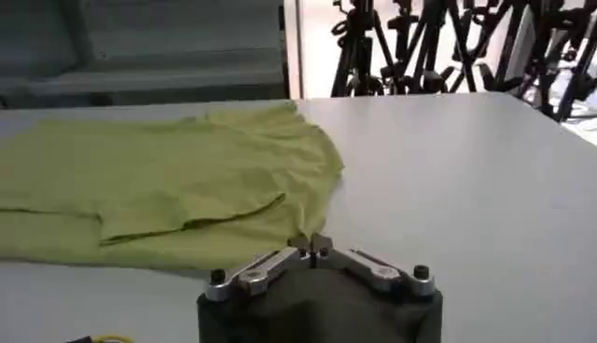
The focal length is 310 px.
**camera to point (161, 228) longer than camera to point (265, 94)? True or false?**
false

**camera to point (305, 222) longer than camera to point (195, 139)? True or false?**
false

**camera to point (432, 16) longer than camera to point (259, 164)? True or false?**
true

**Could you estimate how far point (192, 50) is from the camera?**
52.3 inches from the camera.

